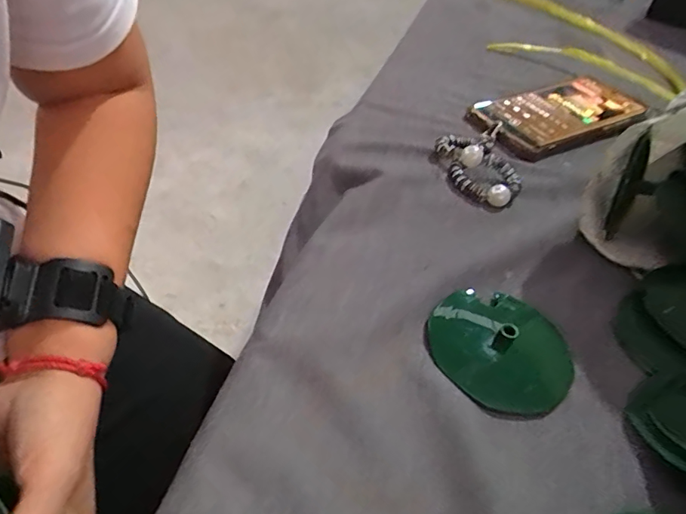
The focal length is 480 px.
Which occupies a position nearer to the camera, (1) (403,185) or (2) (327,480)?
(2) (327,480)

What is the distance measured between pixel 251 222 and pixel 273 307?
1.029 metres

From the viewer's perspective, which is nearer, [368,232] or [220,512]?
[220,512]

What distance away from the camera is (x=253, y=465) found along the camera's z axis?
206 mm

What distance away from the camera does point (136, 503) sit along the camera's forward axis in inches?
13.77

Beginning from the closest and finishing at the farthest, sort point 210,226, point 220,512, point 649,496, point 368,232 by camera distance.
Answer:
1. point 220,512
2. point 649,496
3. point 368,232
4. point 210,226

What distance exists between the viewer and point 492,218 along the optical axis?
0.346 metres

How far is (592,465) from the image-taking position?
0.234 metres

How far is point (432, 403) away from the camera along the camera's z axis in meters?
0.241

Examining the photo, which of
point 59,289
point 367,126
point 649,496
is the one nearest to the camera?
point 649,496

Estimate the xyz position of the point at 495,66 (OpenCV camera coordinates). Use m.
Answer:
(0.160, -0.202, 0.520)

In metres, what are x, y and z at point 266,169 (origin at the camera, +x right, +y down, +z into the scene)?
(-0.234, -0.268, 1.443)

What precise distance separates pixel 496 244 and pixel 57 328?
272 millimetres

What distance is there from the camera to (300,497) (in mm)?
200

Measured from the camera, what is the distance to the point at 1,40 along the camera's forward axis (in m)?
0.193

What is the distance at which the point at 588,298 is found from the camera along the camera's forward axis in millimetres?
314

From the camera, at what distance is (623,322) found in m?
0.298

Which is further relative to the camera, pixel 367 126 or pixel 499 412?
pixel 367 126

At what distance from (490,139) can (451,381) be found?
0.226m

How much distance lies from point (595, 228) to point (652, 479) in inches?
6.38

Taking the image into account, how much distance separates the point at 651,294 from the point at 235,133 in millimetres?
1383

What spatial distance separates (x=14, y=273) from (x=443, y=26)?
0.567m

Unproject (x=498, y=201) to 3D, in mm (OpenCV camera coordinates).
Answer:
(111, -40, 352)
